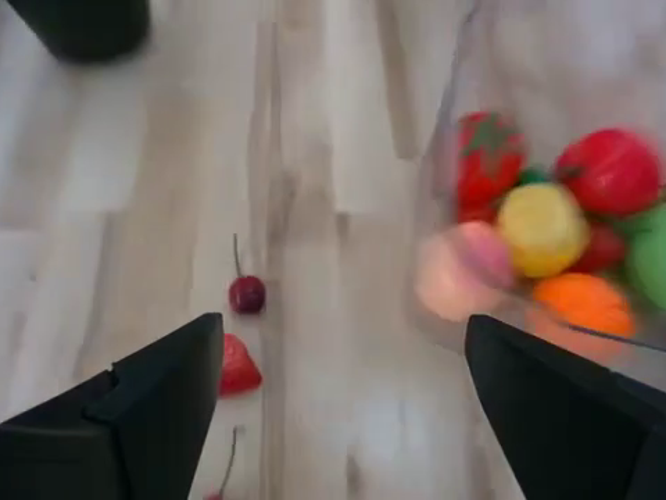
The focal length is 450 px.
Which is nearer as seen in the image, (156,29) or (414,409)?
(414,409)

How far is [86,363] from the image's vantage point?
0.778 ft

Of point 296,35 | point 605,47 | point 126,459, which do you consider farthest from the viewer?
point 605,47

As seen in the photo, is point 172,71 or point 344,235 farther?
point 172,71

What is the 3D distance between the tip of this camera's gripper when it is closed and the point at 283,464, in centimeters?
15.2

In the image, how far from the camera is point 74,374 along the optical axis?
23.4 centimetres

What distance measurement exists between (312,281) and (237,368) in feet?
0.24

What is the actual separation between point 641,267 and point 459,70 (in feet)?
0.65

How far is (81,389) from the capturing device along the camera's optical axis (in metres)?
0.07

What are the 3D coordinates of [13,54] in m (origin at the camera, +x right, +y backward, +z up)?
(-0.242, -0.323, 0.147)

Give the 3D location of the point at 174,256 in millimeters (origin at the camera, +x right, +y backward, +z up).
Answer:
(-98, -270, -4)

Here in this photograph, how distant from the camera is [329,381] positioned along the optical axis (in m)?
0.25

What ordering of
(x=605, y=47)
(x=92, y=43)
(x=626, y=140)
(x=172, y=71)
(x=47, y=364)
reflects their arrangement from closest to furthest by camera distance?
(x=47, y=364)
(x=626, y=140)
(x=92, y=43)
(x=172, y=71)
(x=605, y=47)

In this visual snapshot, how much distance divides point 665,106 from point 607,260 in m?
0.19

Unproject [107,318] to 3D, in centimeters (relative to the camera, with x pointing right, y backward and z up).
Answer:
(-13.0, -24.9, -3.9)

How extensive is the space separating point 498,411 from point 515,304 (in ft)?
0.60

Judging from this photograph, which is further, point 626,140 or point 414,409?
point 626,140

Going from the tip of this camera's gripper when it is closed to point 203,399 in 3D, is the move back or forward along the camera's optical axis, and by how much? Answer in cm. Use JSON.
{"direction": "back", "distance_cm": 2.2}

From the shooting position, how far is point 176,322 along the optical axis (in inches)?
9.95

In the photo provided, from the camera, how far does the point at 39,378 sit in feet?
0.76

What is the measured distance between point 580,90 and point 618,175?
0.14 meters

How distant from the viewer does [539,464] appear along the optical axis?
0.08m

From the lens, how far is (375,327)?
0.874ft

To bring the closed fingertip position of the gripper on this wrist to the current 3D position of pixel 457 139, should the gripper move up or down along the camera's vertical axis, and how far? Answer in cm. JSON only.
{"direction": "up", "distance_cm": 8.7}

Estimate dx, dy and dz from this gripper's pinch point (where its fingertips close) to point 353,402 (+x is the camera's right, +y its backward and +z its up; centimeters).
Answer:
(0.7, -13.6, -6.3)

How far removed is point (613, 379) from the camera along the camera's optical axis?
7.5cm

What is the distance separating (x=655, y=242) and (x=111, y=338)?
0.32 metres
